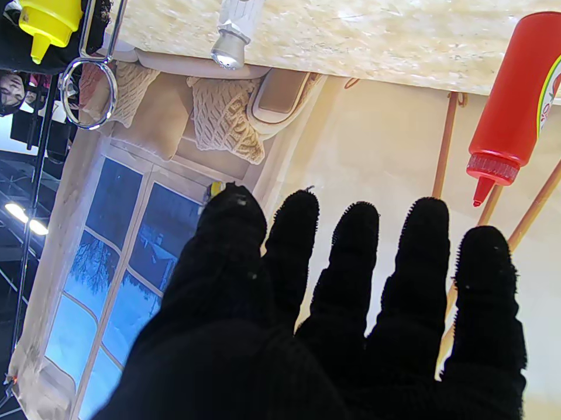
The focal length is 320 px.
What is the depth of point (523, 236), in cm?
42.3
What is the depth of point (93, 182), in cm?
82.7
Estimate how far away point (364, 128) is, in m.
0.541
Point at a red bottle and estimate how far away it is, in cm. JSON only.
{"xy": [517, 99], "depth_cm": 25.5}
